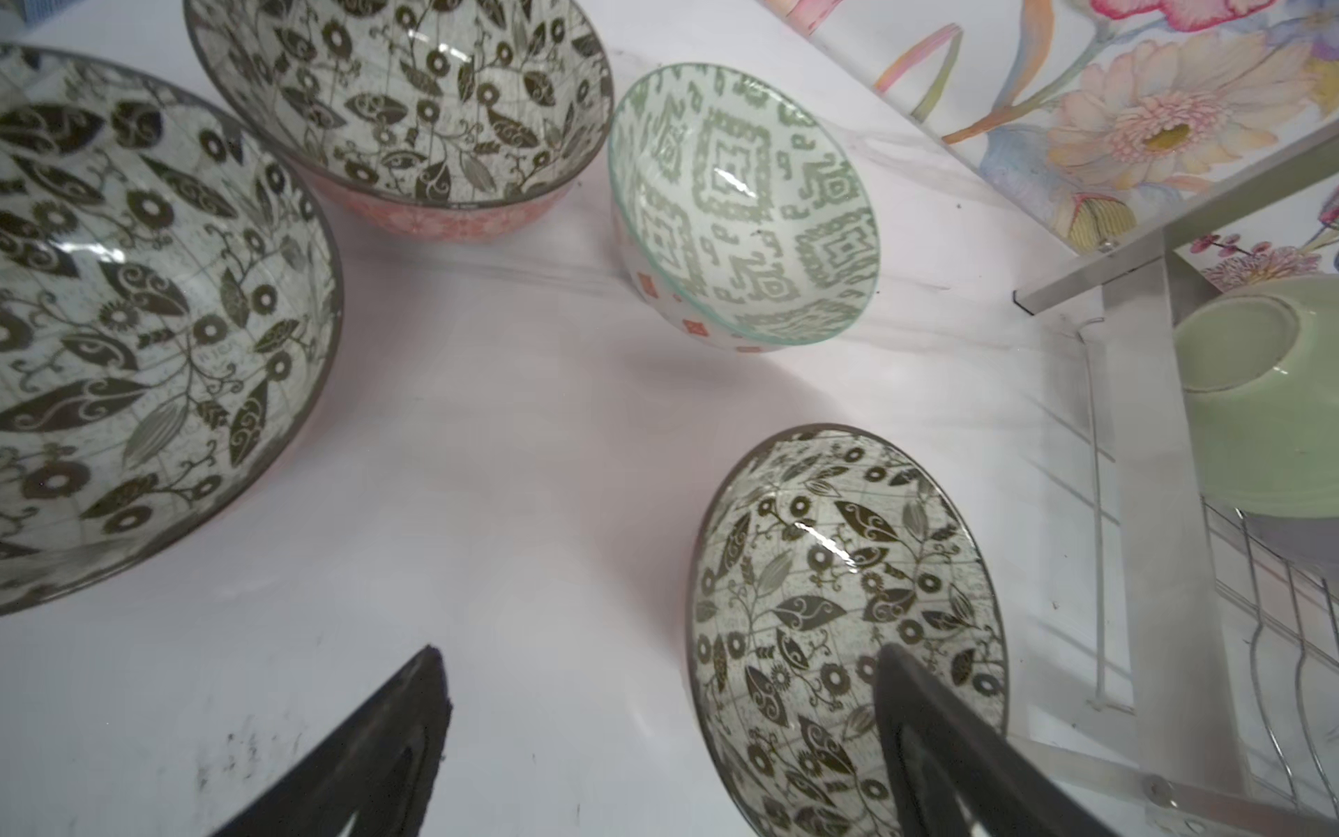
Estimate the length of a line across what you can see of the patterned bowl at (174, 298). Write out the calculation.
True size ~ 10.4 cm
Opposite edges: (171, 85), (171, 542)
Apparent size = 542 - 85 = 457 px
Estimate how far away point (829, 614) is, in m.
0.19
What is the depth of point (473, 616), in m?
0.15
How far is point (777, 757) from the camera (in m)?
0.16
